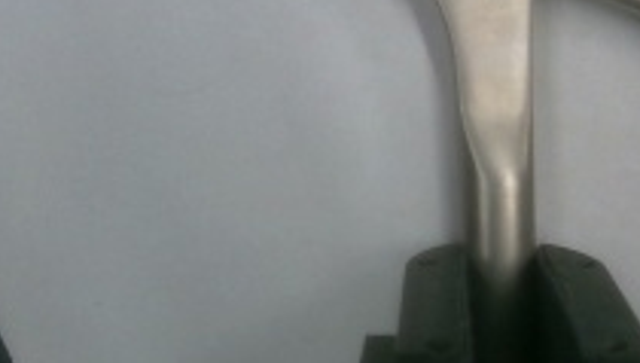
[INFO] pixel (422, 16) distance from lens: 92 millimeters
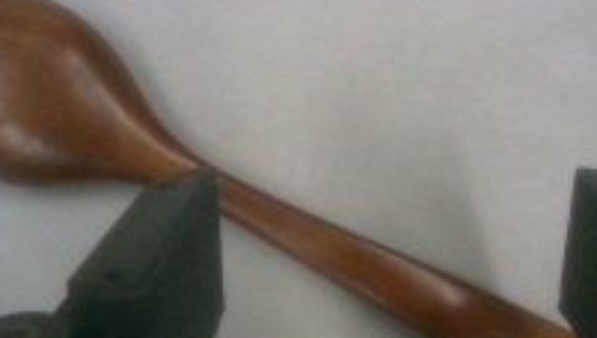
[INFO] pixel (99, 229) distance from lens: 146 millimeters
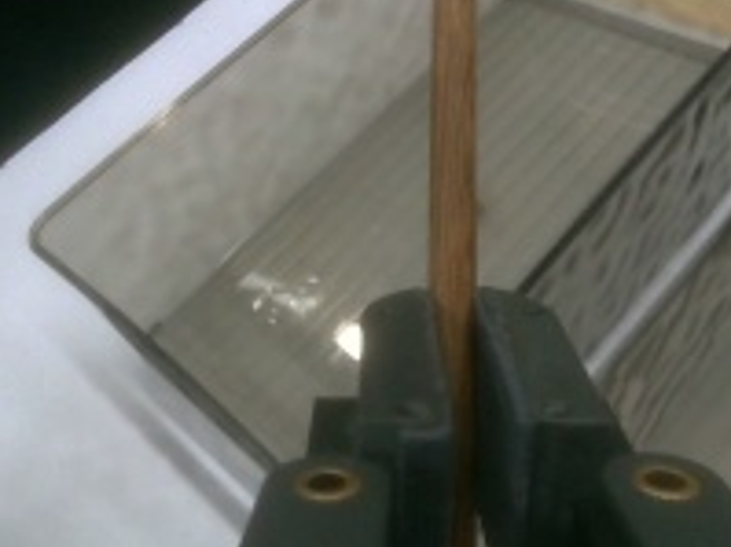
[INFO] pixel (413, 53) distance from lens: 366 millimeters
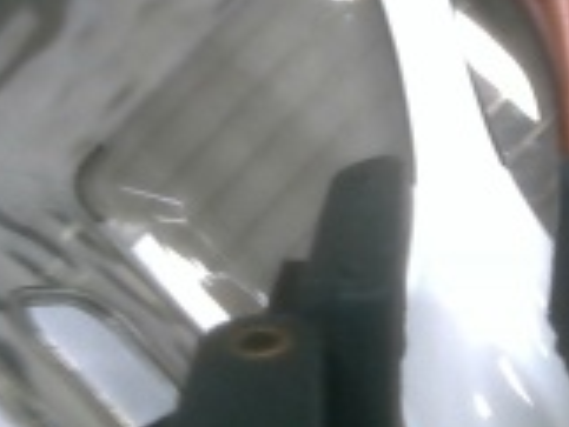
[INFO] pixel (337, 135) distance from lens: 168 millimeters
